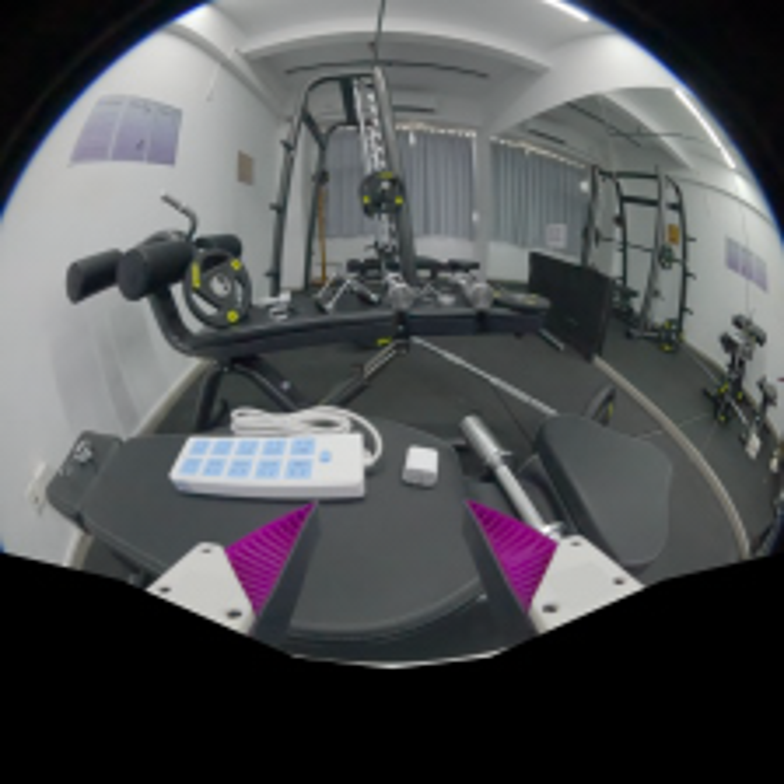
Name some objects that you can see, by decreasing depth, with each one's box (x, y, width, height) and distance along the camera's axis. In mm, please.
1. gray curtain: [490, 144, 98, 112]; 3701 mm
2. gray curtain: [326, 130, 150, 108]; 3531 mm
3. black flat panel: [528, 252, 84, 108]; 2054 mm
4. black weight plate: [182, 248, 70, 81]; 787 mm
5. black weight bench: [66, 234, 484, 196]; 513 mm
6. white charger adapter: [402, 448, 36, 38]; 401 mm
7. white power strip: [168, 434, 196, 66]; 385 mm

